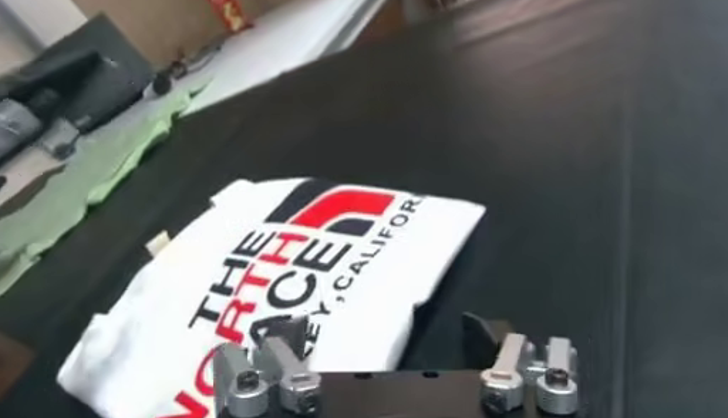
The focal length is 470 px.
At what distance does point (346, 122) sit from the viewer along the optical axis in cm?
56.5

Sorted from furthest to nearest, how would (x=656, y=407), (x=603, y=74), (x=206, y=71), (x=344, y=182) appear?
(x=206, y=71) > (x=344, y=182) > (x=603, y=74) > (x=656, y=407)

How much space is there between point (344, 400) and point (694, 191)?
0.22 meters

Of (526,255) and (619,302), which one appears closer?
(619,302)

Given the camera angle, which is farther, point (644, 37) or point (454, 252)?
point (644, 37)

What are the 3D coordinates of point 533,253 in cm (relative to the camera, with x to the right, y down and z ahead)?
(10.0, 2.6, 27.4)

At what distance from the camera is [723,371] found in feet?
0.59

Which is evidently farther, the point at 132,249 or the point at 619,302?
the point at 132,249

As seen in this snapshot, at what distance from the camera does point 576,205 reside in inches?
11.23

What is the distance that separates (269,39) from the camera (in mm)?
1269

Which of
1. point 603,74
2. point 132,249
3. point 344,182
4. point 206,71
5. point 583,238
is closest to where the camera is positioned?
point 583,238

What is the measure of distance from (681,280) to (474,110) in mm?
257

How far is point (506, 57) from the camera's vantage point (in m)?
0.48

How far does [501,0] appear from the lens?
611 mm

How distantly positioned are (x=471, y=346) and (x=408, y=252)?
0.248 ft

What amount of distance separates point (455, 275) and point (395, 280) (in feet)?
0.13

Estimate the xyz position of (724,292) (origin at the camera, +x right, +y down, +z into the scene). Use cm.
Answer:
(15.9, 3.7, 20.4)

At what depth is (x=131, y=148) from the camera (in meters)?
1.06

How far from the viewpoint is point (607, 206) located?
0.894 ft

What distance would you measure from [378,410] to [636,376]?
0.12m

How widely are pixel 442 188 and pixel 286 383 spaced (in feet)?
0.80

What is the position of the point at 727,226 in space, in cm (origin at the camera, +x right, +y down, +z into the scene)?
(17.8, 0.9, 22.7)

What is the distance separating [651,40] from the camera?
14.86 inches
